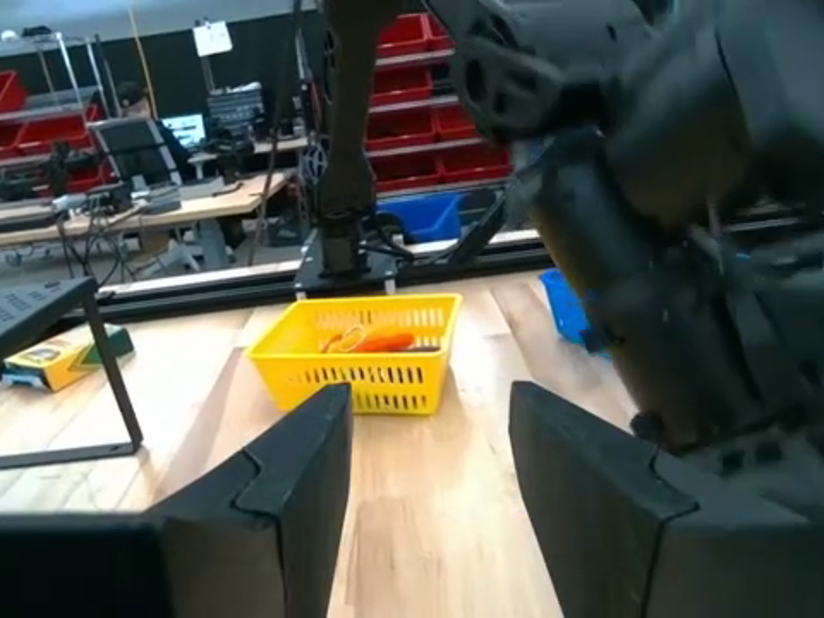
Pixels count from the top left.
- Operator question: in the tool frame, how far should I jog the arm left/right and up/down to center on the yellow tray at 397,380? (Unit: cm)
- Shift 0.1 centimetres left and 12.5 centimetres down.
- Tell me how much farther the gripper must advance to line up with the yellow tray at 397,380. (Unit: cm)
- 26.3 centimetres from the fingertips.
